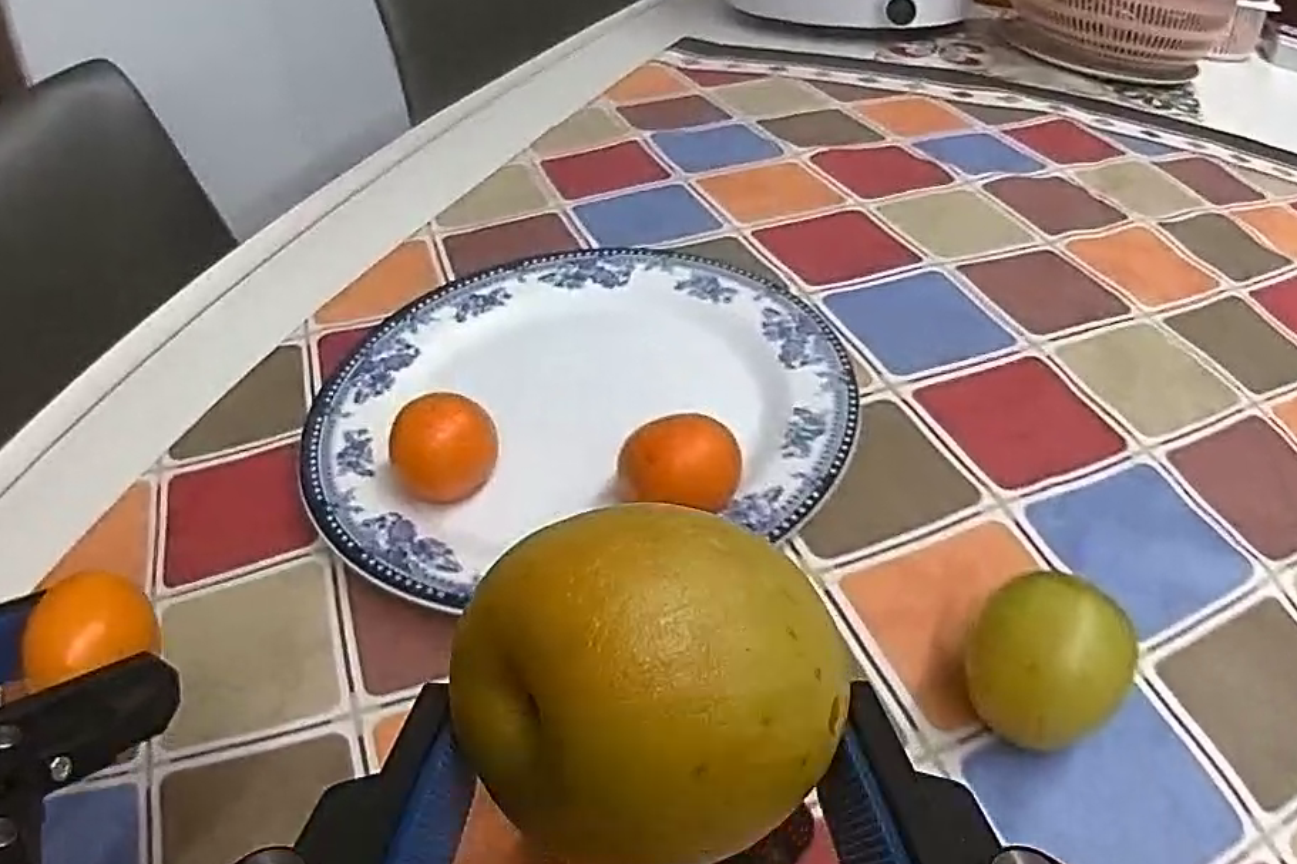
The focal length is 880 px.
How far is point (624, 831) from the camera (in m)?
0.089
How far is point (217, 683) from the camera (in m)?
0.266
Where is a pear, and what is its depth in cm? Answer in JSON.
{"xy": [651, 688], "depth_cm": 8.7}
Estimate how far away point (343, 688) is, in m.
0.264
